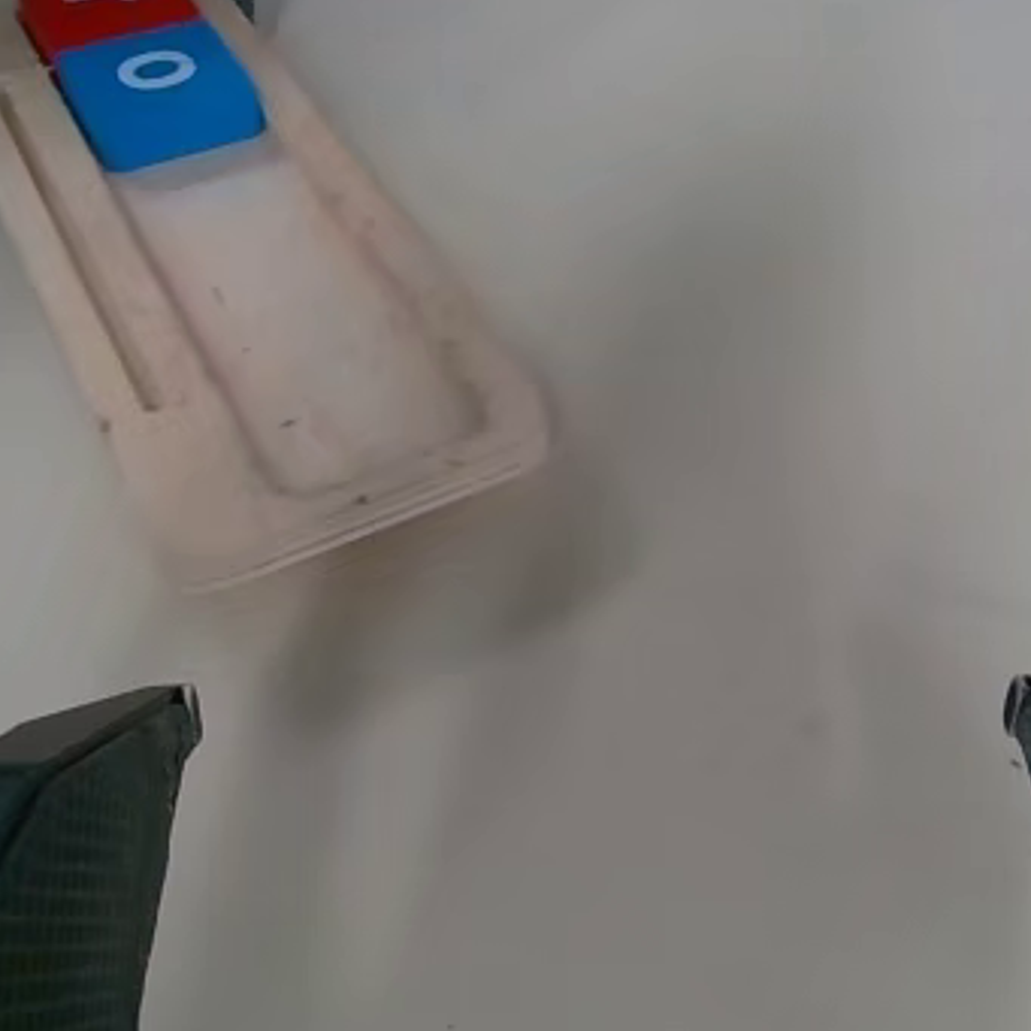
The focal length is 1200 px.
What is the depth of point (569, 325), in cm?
20.8
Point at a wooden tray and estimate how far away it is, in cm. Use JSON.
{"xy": [297, 382], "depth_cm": 18.9}
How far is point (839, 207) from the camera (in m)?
0.230
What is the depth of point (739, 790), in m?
0.160
